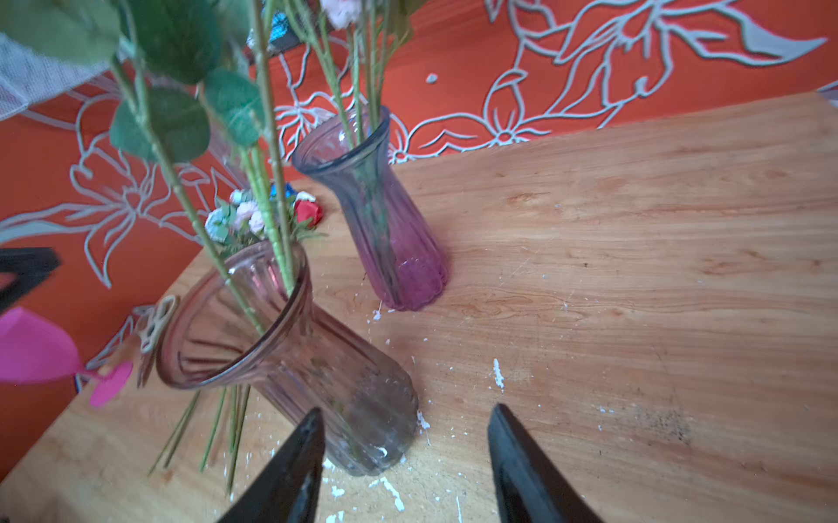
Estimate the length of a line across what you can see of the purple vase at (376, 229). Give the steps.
True span ~ 22.7 cm
Edges: (333, 117), (407, 309)
Apparent span = sqrt((407 - 333)**2 + (309 - 117)**2) = 206 px
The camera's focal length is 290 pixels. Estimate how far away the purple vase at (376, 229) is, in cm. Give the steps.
Depth = focal length * true span / apparent span = 290 * 22.7 / 206 = 32.0 cm
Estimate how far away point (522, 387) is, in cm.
29.1
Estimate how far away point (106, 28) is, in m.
0.117
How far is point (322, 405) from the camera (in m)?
0.208
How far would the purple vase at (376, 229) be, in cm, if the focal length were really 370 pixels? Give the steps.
Depth = focal length * true span / apparent span = 370 * 22.7 / 206 = 40.8 cm
